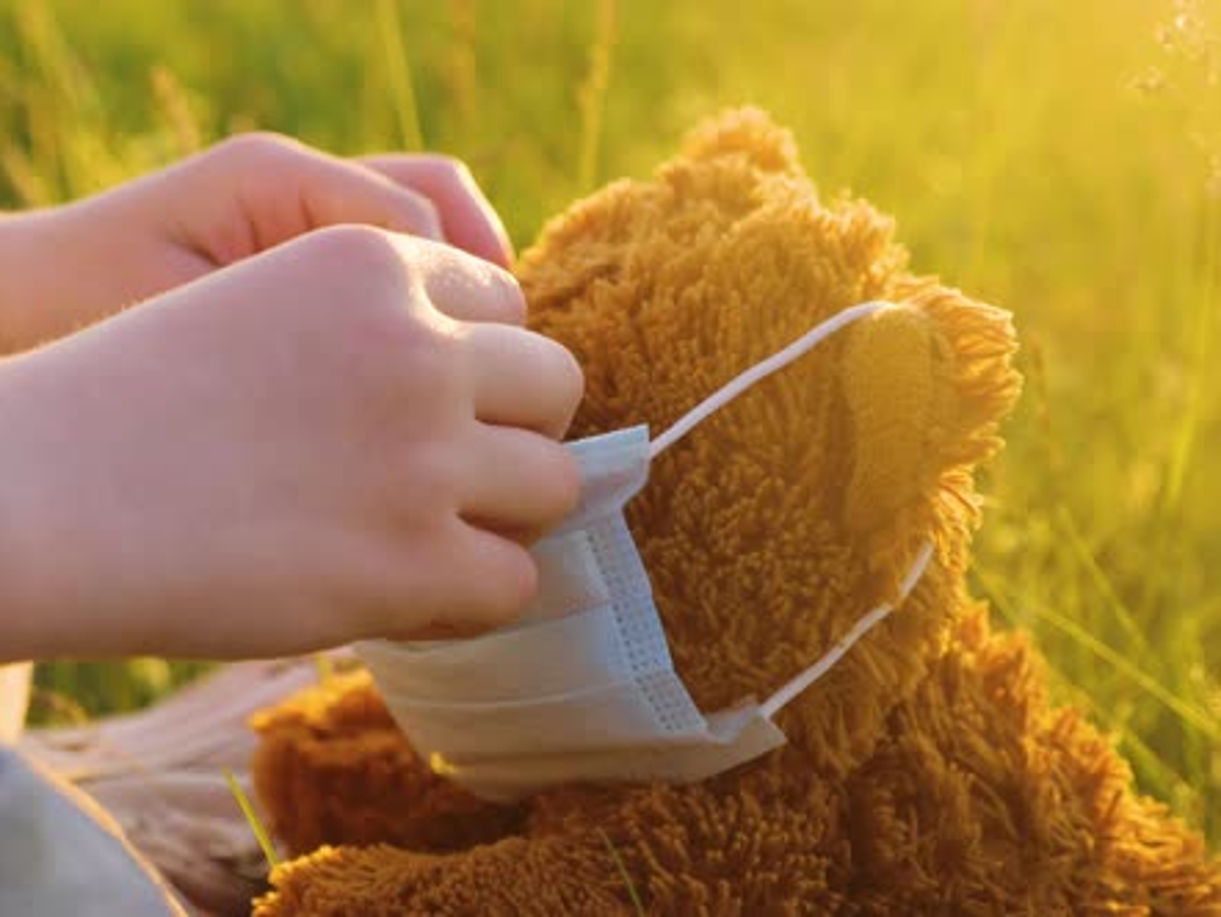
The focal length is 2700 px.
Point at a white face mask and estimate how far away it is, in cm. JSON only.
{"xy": [589, 653], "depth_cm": 48.2}
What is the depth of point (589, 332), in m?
0.497
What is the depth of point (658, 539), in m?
0.483
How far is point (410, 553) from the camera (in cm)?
43.7
